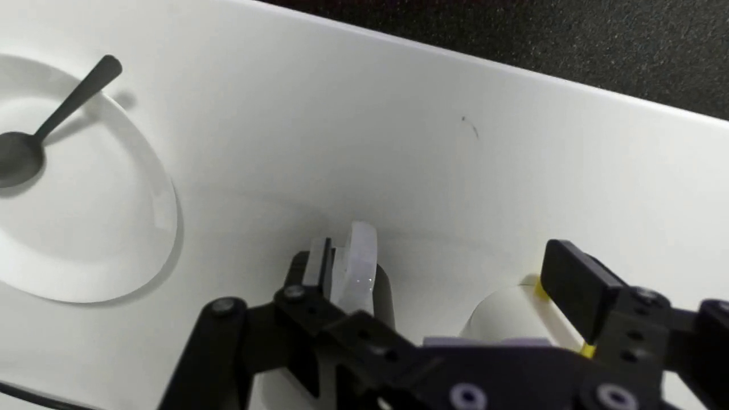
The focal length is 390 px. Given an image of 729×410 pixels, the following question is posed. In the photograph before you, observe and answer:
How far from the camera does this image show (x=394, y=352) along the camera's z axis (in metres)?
0.08

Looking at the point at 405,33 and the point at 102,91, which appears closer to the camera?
the point at 102,91

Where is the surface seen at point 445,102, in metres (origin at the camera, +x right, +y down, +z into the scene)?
(0.058, -0.069, 0.261)

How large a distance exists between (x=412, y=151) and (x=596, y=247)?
0.17 m

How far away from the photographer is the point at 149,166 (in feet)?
0.90

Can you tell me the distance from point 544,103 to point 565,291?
159mm

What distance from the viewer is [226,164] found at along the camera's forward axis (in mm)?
280

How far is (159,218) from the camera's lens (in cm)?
29.0

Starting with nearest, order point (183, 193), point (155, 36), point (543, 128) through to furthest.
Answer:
point (155, 36), point (543, 128), point (183, 193)

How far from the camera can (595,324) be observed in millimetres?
127

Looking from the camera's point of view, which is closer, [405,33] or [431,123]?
[431,123]

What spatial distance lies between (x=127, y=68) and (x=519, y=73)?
25.5 cm

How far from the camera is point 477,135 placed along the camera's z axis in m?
0.27

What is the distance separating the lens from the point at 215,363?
0.283 feet

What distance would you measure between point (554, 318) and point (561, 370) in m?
0.23

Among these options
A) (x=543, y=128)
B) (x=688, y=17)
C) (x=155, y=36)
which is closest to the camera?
(x=155, y=36)

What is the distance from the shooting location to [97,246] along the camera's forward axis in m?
0.31

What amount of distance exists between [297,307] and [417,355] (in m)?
0.04

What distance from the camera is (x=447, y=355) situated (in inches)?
3.21

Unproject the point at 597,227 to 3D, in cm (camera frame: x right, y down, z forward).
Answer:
(18.3, 1.8, 29.8)

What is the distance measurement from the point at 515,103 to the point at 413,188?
0.09m

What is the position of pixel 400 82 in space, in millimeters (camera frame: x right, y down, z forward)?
(28, -80, 256)

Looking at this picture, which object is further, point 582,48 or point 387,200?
point 582,48
